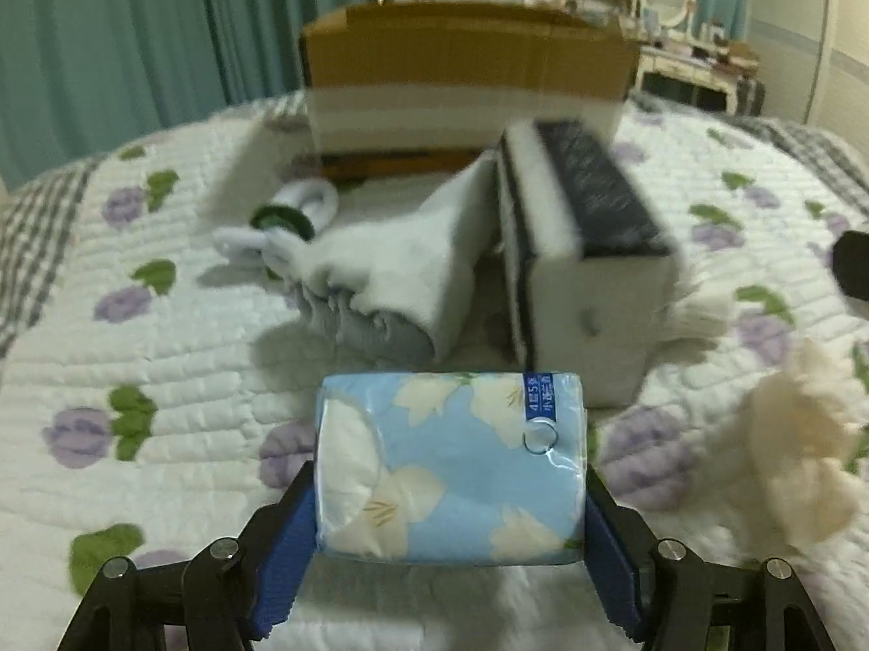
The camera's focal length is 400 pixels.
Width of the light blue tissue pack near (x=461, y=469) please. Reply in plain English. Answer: roughly 5.0 cm
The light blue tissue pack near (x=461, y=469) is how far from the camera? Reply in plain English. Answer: Around 9.9 cm.
